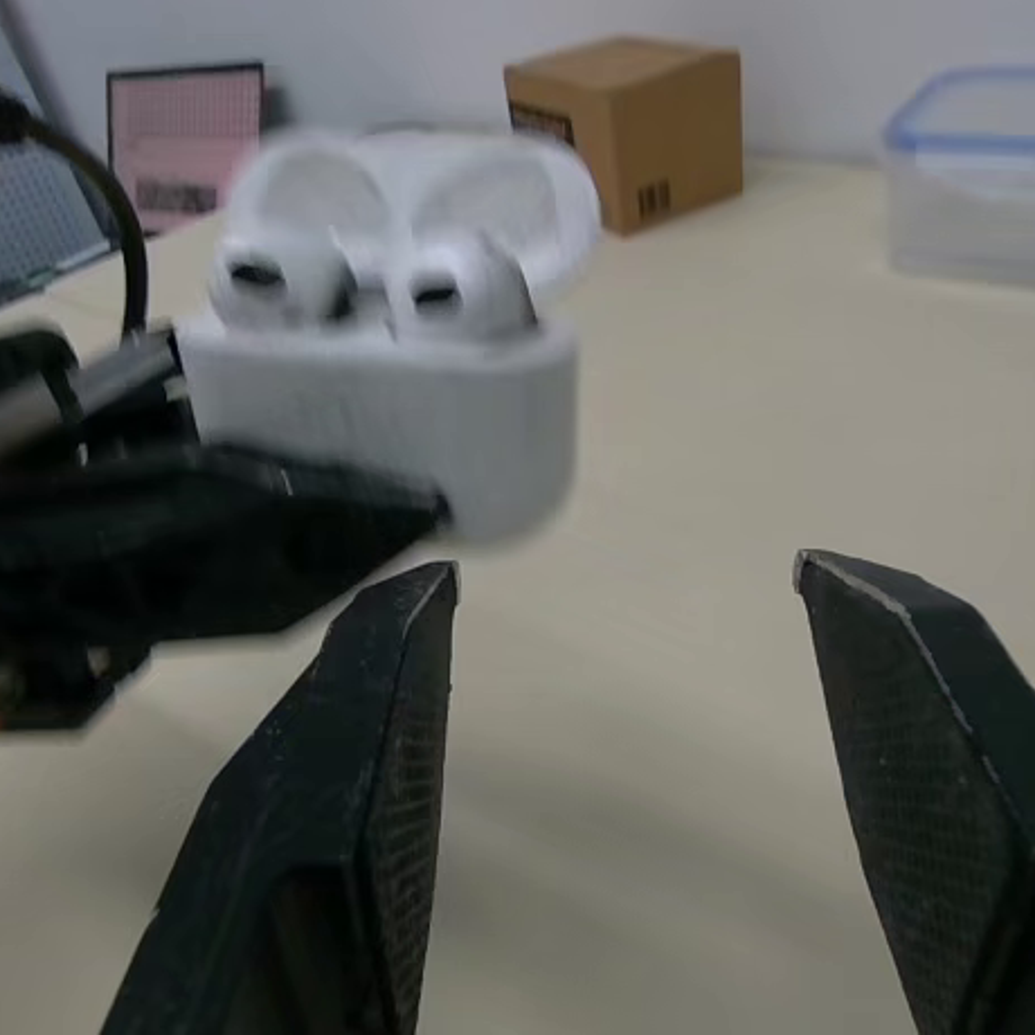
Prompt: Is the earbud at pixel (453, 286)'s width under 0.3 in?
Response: no

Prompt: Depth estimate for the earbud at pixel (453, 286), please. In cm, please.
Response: 12.0 cm

